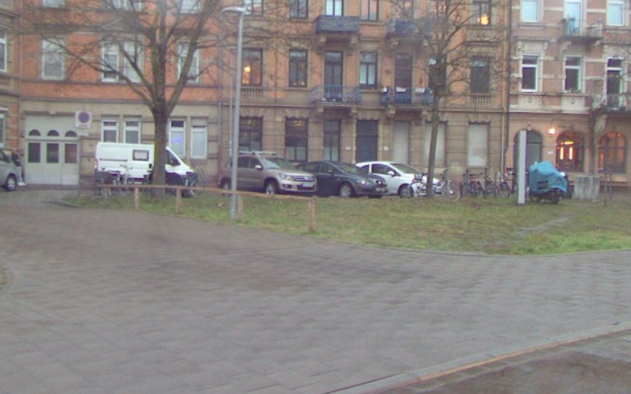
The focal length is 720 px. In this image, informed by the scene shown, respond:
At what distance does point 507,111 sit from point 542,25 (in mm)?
5058

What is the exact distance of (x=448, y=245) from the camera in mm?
12788

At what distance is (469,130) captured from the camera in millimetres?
41320

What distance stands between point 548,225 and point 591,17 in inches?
1117

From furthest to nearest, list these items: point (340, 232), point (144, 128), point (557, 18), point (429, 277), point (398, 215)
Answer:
point (557, 18)
point (144, 128)
point (398, 215)
point (340, 232)
point (429, 277)

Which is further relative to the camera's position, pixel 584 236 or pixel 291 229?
pixel 584 236

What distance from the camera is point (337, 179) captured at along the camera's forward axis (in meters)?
26.4

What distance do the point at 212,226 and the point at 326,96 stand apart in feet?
80.5

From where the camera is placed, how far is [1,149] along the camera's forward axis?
1102 inches

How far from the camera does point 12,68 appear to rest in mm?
34663

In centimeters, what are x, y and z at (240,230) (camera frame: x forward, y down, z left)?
(1390, 62, 145)

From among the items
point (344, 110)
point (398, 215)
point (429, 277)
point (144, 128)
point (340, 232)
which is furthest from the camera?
point (344, 110)

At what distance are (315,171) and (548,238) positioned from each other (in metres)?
11.6

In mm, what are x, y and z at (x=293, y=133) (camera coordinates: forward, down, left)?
(43916, -3707, 1394)

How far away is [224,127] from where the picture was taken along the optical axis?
37.9 m

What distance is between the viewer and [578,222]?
1909 cm

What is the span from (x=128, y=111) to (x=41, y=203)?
16323 mm

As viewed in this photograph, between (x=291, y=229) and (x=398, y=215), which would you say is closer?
(x=291, y=229)

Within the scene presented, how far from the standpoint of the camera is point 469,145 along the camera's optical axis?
1630 inches

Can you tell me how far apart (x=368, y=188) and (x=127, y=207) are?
31.4 ft

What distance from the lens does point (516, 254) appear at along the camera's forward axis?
12.0 m

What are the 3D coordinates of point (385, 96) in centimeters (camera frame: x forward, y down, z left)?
(3969, -523, -367)

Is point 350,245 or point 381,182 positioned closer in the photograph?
point 350,245
